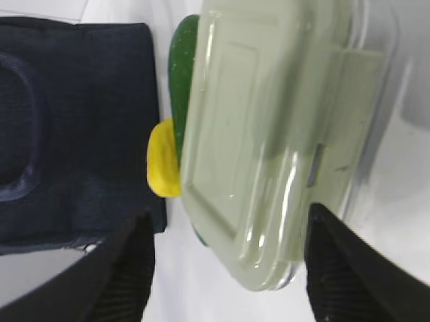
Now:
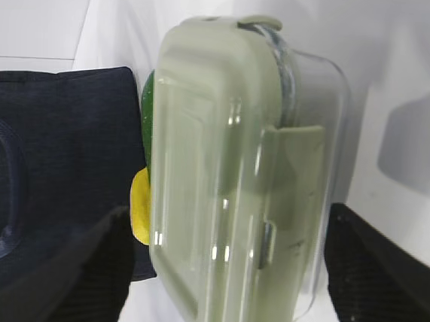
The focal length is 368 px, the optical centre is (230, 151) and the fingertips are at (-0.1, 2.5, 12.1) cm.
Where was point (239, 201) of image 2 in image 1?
[295, 122]
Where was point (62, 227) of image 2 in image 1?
[78, 175]
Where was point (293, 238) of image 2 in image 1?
[341, 162]
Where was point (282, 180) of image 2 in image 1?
[340, 103]
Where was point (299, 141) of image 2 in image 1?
[361, 63]
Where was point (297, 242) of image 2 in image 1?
[343, 167]
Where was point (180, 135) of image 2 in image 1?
[227, 68]
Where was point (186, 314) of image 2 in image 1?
[220, 240]
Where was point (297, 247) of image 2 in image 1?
[342, 171]
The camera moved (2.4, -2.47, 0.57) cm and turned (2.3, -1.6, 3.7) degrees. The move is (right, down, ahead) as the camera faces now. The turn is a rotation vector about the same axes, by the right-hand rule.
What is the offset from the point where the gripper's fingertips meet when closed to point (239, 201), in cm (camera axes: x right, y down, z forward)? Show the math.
In image 1: (295, 122)
Lens distortion: small
Without the rotation = (295, 122) rotated by (-2.3, 1.6, -3.7) degrees = (304, 132)
Disparity in y = 132 − 201 = -69 px
Pixels from centre = 132 − 151 = -19 px
Depth = (focal length × move down − pixels from centre × move ahead) ÷ disparity = (368 × (-2.47) − (-19) × 0.57) ÷ (-69) = (-908.96 − (-10.83)) ÷ (-69) = -898.13 ÷ (-69) = 13.0 cm
Right of the camera = (x − centre x) × depth ÷ focal length = (239 − 230) × 13.0 ÷ 368 = 0.3 cm
Down from the camera = (y − centre y) × depth ÷ focal length = (201 − 151) × 13.0 ÷ 368 = 1.8 cm
Offset = (right, down, depth) − fingertips = (0.3, 1.8, 13.0) − (-0.1, 2.5, 12.1) = (0.4, -0.7, 0.9) cm
Between the fingers? maybe
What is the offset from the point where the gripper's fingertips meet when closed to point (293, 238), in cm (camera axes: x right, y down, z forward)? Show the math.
In image 1: (341, 162)
Lens distortion: small
Without the rotation = (341, 162) rotated by (-2.3, 1.6, -3.7) degrees = (353, 169)
Disparity in y = 169 − 238 = -69 px
Pixels from centre = 169 − 151 = 18 px
Depth = (focal length × move down − pixels from centre × move ahead) ÷ disparity = (368 × (-2.47) − 18 × 0.57) ÷ (-69) = (-908.96 − 10.26) ÷ (-69) = -919.22 ÷ (-69) = 13.3 cm
Right of the camera = (x − centre x) × depth ÷ focal length = (293 − 230) × 13.3 ÷ 368 = 2.3 cm
Down from the camera = (y − centre y) × depth ÷ focal length = (238 − 151) × 13.3 ÷ 368 = 3.1 cm
Offset = (right, down, depth) − fingertips = (2.3, 3.1, 13.3) − (-0.1, 2.5, 12.1) = (2.4, 0.6, 1.2) cm
Between the fingers? maybe
